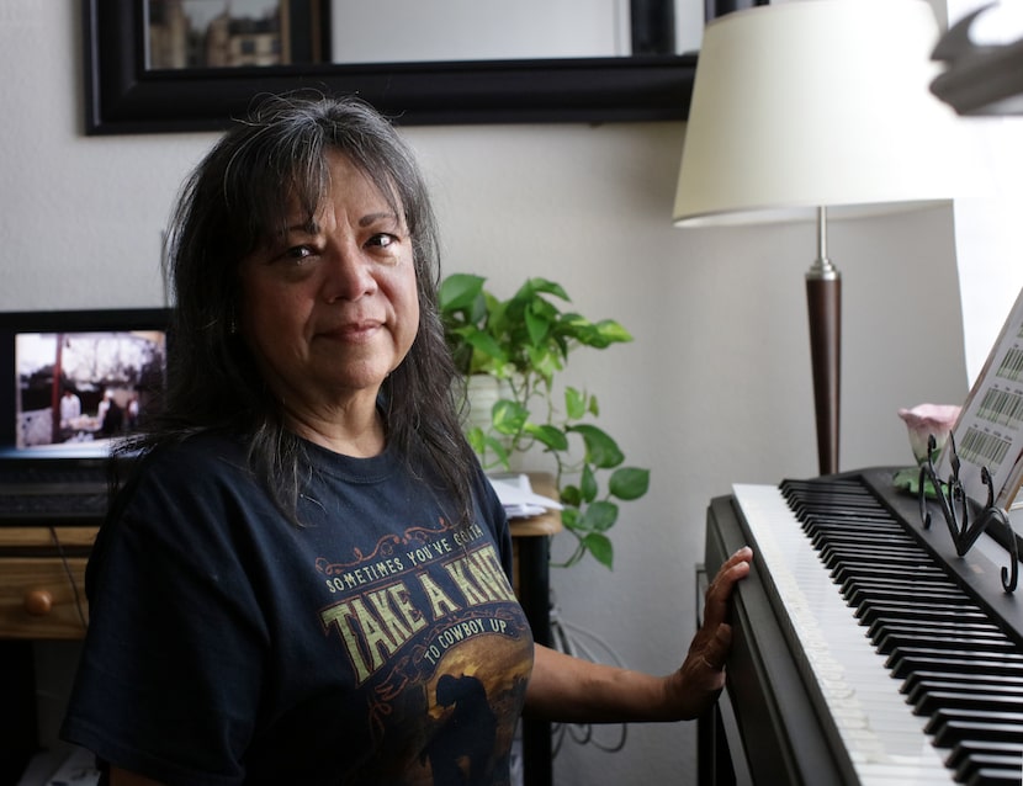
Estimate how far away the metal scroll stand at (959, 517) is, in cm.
98.5
